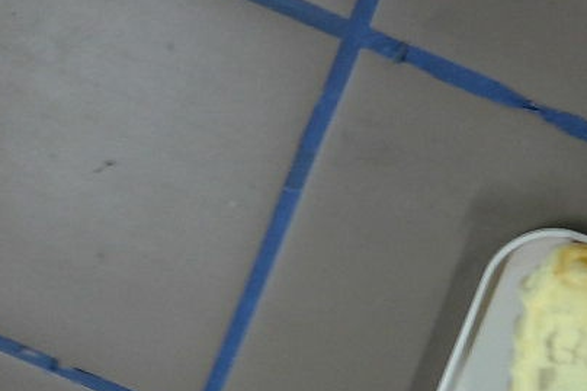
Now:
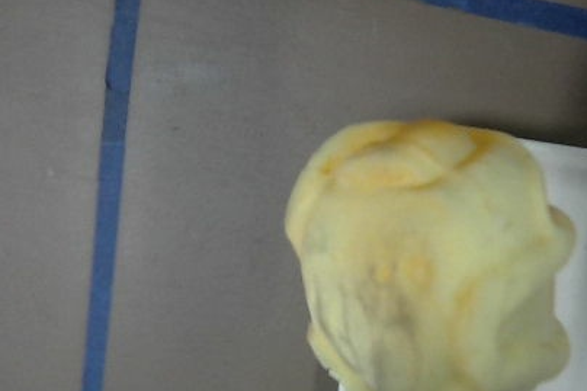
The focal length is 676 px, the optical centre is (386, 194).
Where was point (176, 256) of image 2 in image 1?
[322, 284]
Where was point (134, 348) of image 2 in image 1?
[267, 349]
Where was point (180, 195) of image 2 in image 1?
[338, 238]
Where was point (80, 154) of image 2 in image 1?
[262, 193]
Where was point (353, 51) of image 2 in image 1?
[503, 157]
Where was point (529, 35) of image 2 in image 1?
out of view
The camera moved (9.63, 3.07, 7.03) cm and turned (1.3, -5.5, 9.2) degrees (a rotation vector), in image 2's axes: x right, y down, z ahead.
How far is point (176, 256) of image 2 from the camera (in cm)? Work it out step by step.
In image 1: (322, 284)
Lens distortion: small
Without the rotation = (322, 284) rotated by (-1.3, 5.5, -9.2) degrees = (403, 303)
Shift in x = 403 - 176 = 227 px
Pixels from centre = 403 - 386 = 17 px
Depth = (focal length · move right - pixels from centre · move ahead) / shift = (676 · 9.63 - 17 · 7.03) / 227 = (6509.88 - 119.51) / 227 = 6390.37 / 227 = 28.2 cm
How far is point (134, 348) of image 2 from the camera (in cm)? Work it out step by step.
In image 1: (267, 349)
Lens distortion: small
Without the rotation = (267, 349) rotated by (-1.3, 5.5, -9.2) degrees = (360, 375)
Shift in x = 360 - 134 = 226 px
Pixels from centre = 360 - 386 = -26 px
Depth = (focal length · move right - pixels from centre · move ahead) / shift = (676 · 9.63 - (-26) · 7.03) / 226 = (6509.88 - (-182.78)) / 226 = 6692.66 / 226 = 29.6 cm
